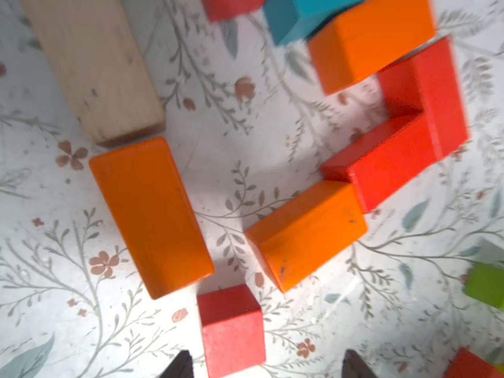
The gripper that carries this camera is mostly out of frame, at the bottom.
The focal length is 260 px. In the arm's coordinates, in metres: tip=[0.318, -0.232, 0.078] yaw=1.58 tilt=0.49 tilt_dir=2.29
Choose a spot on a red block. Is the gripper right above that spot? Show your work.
Red block: pixel (231, 314)
Where the gripper would land: (240, 316)
Offset right in the image ≈ -0.003 m
Offset up in the image ≈ 0.001 m
Image right, in the arm's axes = (cos(yaw), sin(yaw)) = (cos(1.58), sin(1.58)) = (-0.009, 1.000)
Image up, in the arm's axes = (-sin(yaw), cos(yaw)) = (-1.000, -0.009)
Move = offset right × image right + offset up × image up = -0.003 × (-0.009, 1.000) + 0.001 × (-1.000, -0.009) = (-0.001, -0.003) m
Target = tip + move = (0.318, -0.232) + (-0.001, -0.003) = (0.317, -0.235) m
Length of the move = √((-0.001)² + (-0.003)²) = 0.003 m
Lined up (within 0.02 m)? 0.003 < 0.02, so yes
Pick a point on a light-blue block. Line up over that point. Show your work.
Light-blue block: pixel (297, 8)
Where the gripper would land: (240, 316)
Offset right in the image ≈ 0.027 m
Offset up in the image ≈ 0.131 m
Image right, in the arm's axes = (cos(yaw), sin(yaw)) = (cos(1.58), sin(1.58)) = (-0.009, 1.000)
Image up, in the arm's axes = (-sin(yaw), cos(yaw)) = (-1.000, -0.009)
Move = offset right × image right + offset up × image up = 0.027 × (-0.009, 1.000) + 0.131 × (-1.000, -0.009) = (-0.131, 0.026) m
Target = tip + move = (0.318, -0.232) + (-0.131, 0.026) = (0.187, -0.206) m
Length of the move = √((-0.131)² + 0.026²) = 0.134 m
Lined up before moving (within 0.02 m)? 0.134 ≥ 0.02, so no
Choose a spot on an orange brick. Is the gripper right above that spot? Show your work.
Orange brick: pixel (136, 174)
Where the gripper would land: (240, 316)
Offset right in the image ≈ -0.040 m
Offset up in the image ≈ 0.064 m
Image right, in the arm's axes = (cos(yaw), sin(yaw)) = (cos(1.58), sin(1.58)) = (-0.009, 1.000)
Image up, in the arm's axes = (-sin(yaw), cos(yaw)) = (-1.000, -0.009)
Move = offset right × image right + offset up × image up = -0.040 × (-0.009, 1.000) + 0.064 × (-1.000, -0.009) = (-0.064, -0.041) m
Target = tip + move = (0.318, -0.232) + (-0.064, -0.041) = (0.254, -0.273) m
Length of the move = √((-0.064)² + (-0.041)²) = 0.076 m
Lined up (within 0.02 m)? 0.076 ≥ 0.02, so no
